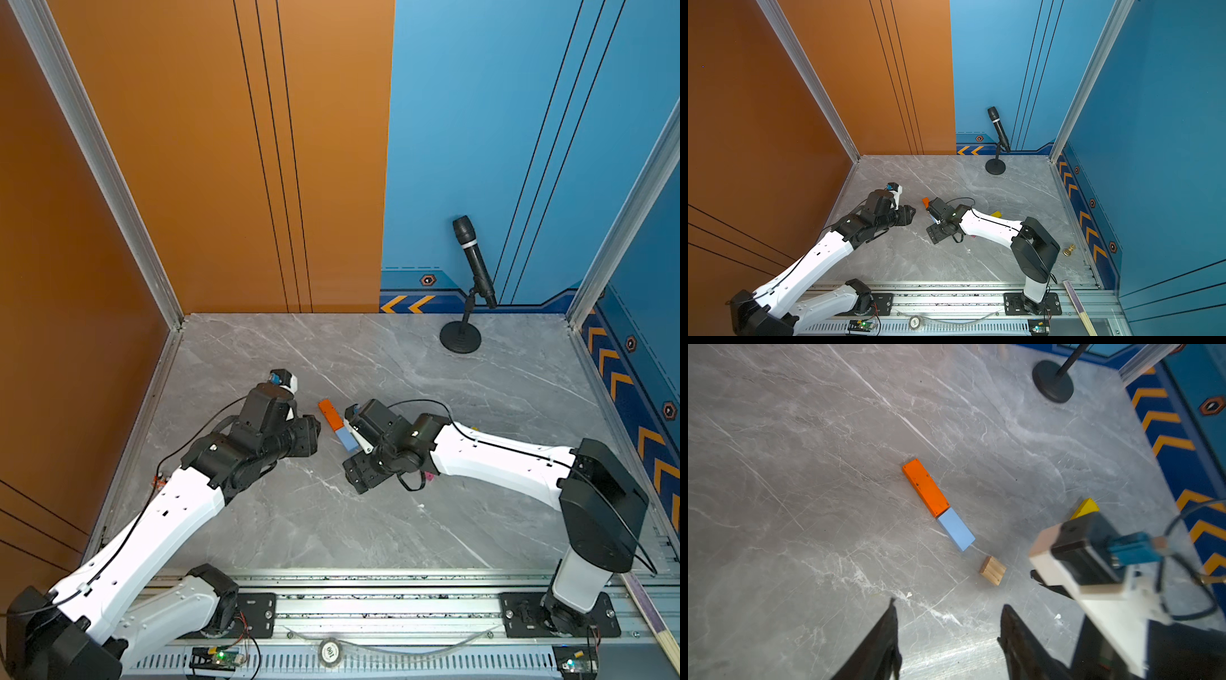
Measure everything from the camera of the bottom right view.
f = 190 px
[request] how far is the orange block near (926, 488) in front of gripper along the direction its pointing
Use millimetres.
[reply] Something like 210 mm.
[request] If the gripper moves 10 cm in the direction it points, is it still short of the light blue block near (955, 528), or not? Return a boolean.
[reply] true
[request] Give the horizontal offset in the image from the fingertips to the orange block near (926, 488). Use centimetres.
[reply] About 4.0 cm left.
